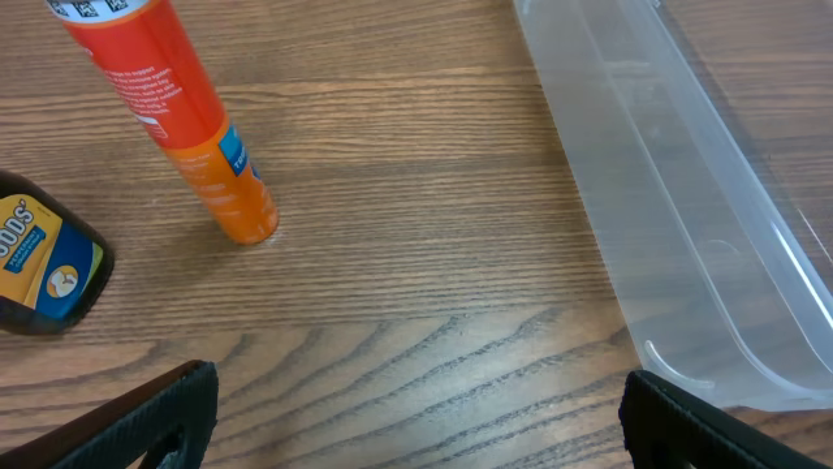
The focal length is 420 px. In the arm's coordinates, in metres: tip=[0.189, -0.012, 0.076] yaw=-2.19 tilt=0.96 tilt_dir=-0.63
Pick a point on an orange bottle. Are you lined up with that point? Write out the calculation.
Orange bottle: at (128, 31)
Where the gripper would land if lowered straight down: (411, 424)
Offset right in the picture ~ -0.082 m
Offset up in the picture ~ 0.091 m
Picture right, in the arm's axes = (cos(yaw), sin(yaw)) = (cos(-2.19), sin(-2.19)) = (-0.580, -0.814)
Picture up, in the arm's axes = (-sin(yaw), cos(yaw)) = (0.814, -0.580)
Move = offset right * picture right + offset up * picture up = -0.082 * (-0.580, -0.814) + 0.091 * (0.814, -0.580) = (0.122, 0.014) m
Target = tip + move = (0.189, -0.012) + (0.122, 0.014) = (0.311, 0.002) m
Distance to move = sqrt(0.122**2 + 0.014**2) = 0.123 m
Lined up (within 0.02 m)? 0.123 >= 0.02, so no
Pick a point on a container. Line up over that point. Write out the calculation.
Container: at (686, 84)
Where the gripper would land if lowered straight down: (411, 424)
Offset right in the picture ~ 0.174 m
Offset up in the picture ~ 0.202 m
Picture right, in the arm's axes = (cos(yaw), sin(yaw)) = (cos(-2.19), sin(-2.19)) = (-0.580, -0.814)
Picture up, in the arm's axes = (-sin(yaw), cos(yaw)) = (0.814, -0.580)
Move = offset right * picture right + offset up * picture up = 0.174 * (-0.580, -0.814) + 0.202 * (0.814, -0.580) = (0.064, -0.259) m
Target = tip + move = (0.189, -0.012) + (0.064, -0.259) = (0.253, -0.271) m
Distance to move = sqrt(0.064**2 + (-0.259)**2) = 0.267 m
Lined up to begin with (within 0.02 m)? 0.267 >= 0.02, so no
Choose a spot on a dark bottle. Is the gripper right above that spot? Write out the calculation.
Dark bottle: at (56, 254)
Where the gripper would land if lowered straight down: (411, 424)
Offset right in the picture ~ -0.148 m
Offset up in the picture ~ 0.060 m
Picture right, in the arm's axes = (cos(yaw), sin(yaw)) = (cos(-2.19), sin(-2.19)) = (-0.580, -0.814)
Picture up, in the arm's axes = (-sin(yaw), cos(yaw)) = (0.814, -0.580)
Move = offset right * picture right + offset up * picture up = -0.148 * (-0.580, -0.814) + 0.060 * (0.814, -0.580) = (0.135, 0.086) m
Target = tip + move = (0.189, -0.012) + (0.135, 0.086) = (0.324, 0.074) m
Distance to move = sqrt(0.135**2 + 0.086**2) = 0.160 m
Lined up (within 0.02 m)? 0.160 >= 0.02, so no
